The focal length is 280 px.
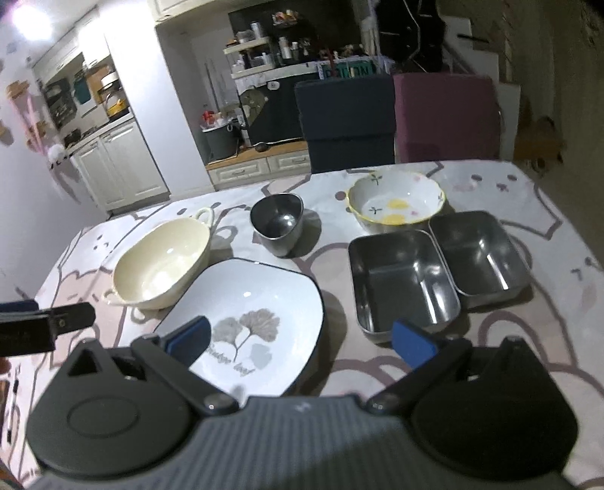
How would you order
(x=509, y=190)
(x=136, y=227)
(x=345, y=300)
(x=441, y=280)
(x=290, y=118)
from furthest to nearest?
(x=290, y=118) > (x=136, y=227) > (x=509, y=190) > (x=345, y=300) > (x=441, y=280)

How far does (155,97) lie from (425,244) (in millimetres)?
2171

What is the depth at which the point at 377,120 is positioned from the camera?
3.308 ft

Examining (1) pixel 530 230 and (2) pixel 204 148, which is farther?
(2) pixel 204 148

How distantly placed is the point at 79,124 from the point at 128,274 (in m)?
3.12

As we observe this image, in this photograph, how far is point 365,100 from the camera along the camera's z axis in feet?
3.12

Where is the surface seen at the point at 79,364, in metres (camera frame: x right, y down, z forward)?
(-0.070, 0.034, 0.062)

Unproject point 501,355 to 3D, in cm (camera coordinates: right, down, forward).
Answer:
(6.0, 3.0, 6.5)

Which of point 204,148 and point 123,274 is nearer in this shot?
point 123,274

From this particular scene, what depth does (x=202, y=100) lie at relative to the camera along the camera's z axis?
6.561 ft

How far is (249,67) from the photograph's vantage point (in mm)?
1663

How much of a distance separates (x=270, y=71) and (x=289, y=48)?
219 millimetres

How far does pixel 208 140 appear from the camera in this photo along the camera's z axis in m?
1.99

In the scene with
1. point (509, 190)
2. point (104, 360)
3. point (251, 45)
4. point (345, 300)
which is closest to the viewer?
point (104, 360)

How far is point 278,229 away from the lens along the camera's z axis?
45.2 centimetres

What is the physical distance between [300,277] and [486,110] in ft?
6.60

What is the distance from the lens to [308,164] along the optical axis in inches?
83.04

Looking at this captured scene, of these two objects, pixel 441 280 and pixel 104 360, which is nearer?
pixel 104 360

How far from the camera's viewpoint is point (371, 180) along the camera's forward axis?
1.491 ft

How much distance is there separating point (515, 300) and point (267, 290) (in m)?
0.32

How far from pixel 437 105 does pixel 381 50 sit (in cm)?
51.4

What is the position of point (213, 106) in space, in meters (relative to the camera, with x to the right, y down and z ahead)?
(-0.775, -1.304, 2.119)

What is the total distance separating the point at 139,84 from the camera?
155.5cm
